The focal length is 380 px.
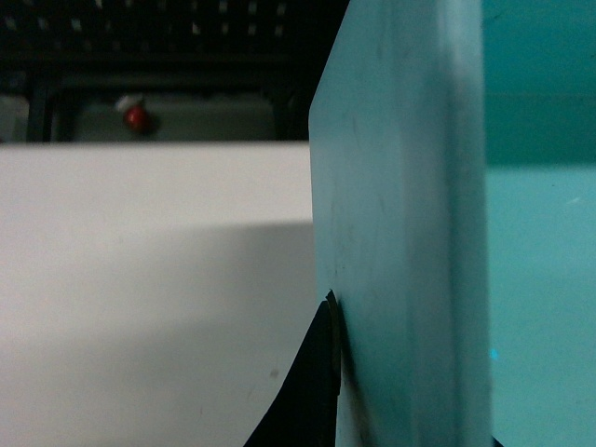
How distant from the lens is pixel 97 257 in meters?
0.27

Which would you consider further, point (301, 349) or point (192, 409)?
point (192, 409)

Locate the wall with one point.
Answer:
(401, 233)

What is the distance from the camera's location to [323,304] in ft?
0.32

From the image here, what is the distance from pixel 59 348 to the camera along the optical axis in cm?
25.1

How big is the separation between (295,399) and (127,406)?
0.761ft

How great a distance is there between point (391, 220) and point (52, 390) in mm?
276

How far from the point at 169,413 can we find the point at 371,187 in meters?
0.24

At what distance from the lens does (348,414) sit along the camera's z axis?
87 millimetres

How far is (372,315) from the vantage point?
7.2 cm

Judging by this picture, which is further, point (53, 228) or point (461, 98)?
point (53, 228)

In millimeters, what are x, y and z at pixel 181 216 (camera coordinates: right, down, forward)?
(-94, -11, 284)

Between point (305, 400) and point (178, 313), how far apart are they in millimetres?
224

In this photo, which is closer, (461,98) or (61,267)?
(461,98)

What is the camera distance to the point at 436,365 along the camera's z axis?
2.00 inches

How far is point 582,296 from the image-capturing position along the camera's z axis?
16.4cm

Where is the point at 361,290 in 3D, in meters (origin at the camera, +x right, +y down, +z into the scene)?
(0.011, 0.012, 0.079)

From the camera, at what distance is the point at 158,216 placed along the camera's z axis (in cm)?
27.8
